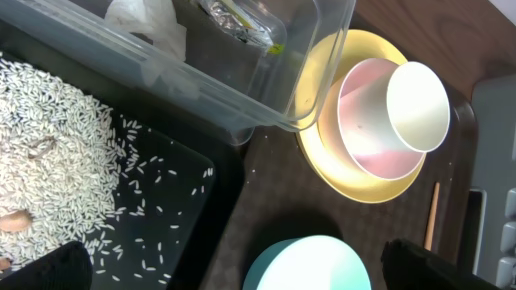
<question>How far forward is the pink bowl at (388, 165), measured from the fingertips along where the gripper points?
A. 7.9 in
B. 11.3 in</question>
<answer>A. 7.9 in</answer>
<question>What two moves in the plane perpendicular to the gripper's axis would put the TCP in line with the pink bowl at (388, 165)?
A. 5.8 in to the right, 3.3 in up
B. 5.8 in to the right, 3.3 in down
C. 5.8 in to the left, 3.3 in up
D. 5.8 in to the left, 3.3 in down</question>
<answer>B. 5.8 in to the right, 3.3 in down</answer>
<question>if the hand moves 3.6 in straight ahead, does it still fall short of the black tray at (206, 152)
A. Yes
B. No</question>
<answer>A. Yes</answer>
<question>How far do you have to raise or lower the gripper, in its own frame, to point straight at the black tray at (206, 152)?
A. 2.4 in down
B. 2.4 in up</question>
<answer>A. 2.4 in down</answer>
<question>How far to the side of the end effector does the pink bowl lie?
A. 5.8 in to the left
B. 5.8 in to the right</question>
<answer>B. 5.8 in to the right</answer>
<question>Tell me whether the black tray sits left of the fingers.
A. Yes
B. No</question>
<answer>A. Yes</answer>
